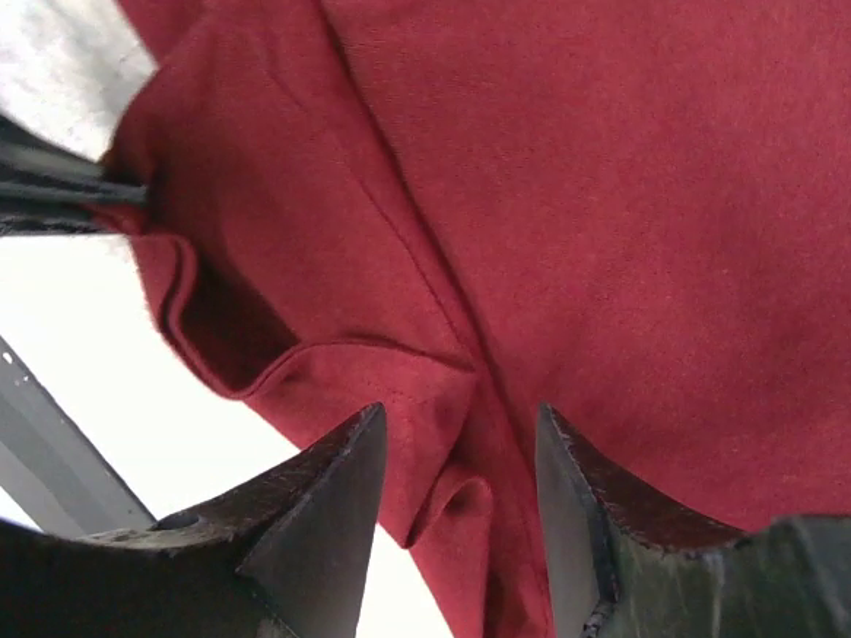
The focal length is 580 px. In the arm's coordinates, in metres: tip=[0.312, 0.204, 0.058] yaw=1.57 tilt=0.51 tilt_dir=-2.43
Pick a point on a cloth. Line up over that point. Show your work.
Cloth: pixel (647, 218)
Where the gripper would land: (502, 354)
Gap right in the image ≈ 0.038 m
Gap up in the image ≈ 0.047 m
Image right, in the arm's axes = (cos(yaw), sin(yaw)) = (cos(1.57), sin(1.57)) = (0.001, 1.000)
Image up, in the arm's axes = (-sin(yaw), cos(yaw)) = (-1.000, 0.001)
Move = gap right × image right + gap up × image up = 0.038 × (0.001, 1.000) + 0.047 × (-1.000, 0.001) = (-0.047, 0.038) m
New position = tip + move = (0.312, 0.204) + (-0.047, 0.038) = (0.265, 0.242) m
Length of the move = √((-0.047)² + 0.038²) = 0.060 m
Lined up already (within 0.02 m)? 0.060 ≥ 0.02, so no
